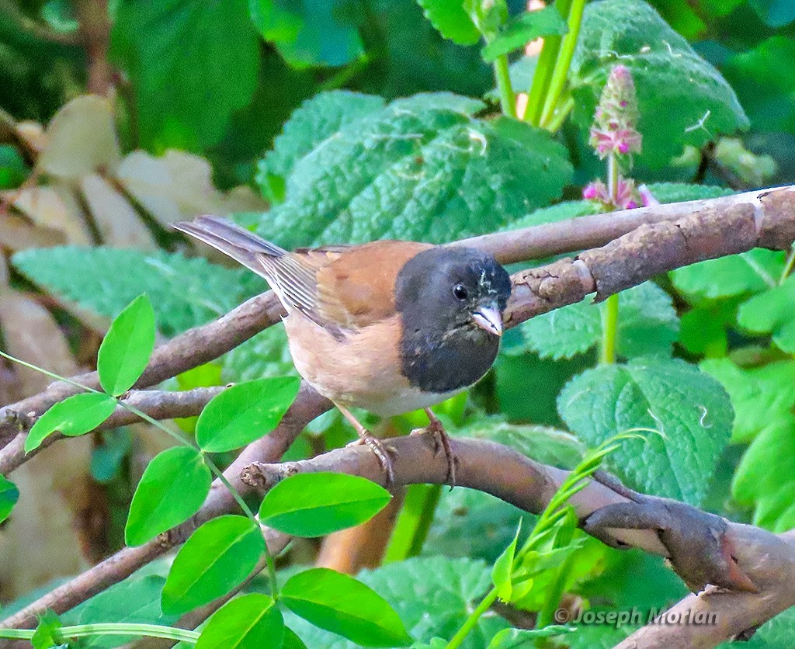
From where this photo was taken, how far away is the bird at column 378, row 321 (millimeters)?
Roughly 433 mm.

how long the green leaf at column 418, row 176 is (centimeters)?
Roughly 11 cm.

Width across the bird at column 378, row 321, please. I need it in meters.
Roughly 0.06 m.

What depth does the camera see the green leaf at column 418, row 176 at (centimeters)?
Roughly 49 cm.

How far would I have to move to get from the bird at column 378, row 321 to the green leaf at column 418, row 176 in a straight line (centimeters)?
Roughly 8 cm.

